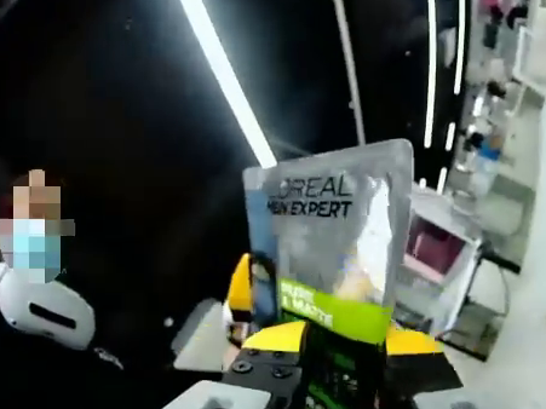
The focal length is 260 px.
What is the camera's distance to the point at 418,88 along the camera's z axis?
3655 mm

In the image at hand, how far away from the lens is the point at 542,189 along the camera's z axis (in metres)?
0.392

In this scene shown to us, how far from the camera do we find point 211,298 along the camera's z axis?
286.9 centimetres

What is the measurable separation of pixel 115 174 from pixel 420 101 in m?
4.697

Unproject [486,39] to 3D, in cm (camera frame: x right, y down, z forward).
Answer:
(283.7, -248.2, 213.1)

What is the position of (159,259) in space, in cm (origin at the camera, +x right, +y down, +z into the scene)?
(-111.6, 50.6, 226.4)

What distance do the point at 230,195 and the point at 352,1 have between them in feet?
8.801

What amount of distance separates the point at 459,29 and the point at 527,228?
324.1cm

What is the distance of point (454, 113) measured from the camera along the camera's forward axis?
3.410m

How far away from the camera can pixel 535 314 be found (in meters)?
0.218

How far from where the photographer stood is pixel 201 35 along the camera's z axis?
1304 millimetres

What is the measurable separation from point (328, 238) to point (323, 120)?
3.138 metres

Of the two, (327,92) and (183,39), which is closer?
(183,39)

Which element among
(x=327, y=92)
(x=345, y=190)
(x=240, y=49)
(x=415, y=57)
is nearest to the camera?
(x=345, y=190)

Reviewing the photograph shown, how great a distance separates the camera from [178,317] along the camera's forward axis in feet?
8.551

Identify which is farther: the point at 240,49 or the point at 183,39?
the point at 240,49

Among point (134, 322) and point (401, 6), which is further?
point (401, 6)

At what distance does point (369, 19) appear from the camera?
8.268 ft

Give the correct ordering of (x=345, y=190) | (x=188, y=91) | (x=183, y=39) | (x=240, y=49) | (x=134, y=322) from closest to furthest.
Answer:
(x=345, y=190), (x=183, y=39), (x=188, y=91), (x=240, y=49), (x=134, y=322)

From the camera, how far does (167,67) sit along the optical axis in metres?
1.633

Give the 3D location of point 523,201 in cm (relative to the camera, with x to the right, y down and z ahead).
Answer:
(297.8, -5.5, 199.6)

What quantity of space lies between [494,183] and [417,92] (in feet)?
7.464

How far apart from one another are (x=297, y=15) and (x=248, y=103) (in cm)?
129.3
